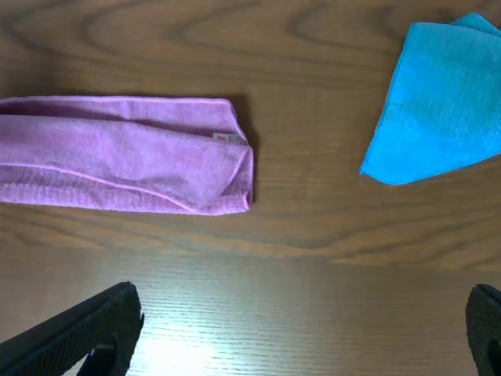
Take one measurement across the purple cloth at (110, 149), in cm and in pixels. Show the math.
Actual size ~ 12.3 cm
Edge pixels: (109, 209), (111, 97)
Apparent size = sqrt((111 - 109)**2 + (209 - 97)**2) = 112 px
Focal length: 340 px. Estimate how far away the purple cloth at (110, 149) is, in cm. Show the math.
Distance = focal length * actual size / apparent size = 340 * 12.3 / 112 = 37.3 cm
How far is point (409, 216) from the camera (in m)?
0.364
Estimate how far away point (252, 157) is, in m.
0.362
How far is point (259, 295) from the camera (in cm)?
36.4
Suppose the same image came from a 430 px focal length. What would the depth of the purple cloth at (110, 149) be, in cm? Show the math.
Distance = focal length * actual size / apparent size = 430 * 12.3 / 112 = 47.2 cm
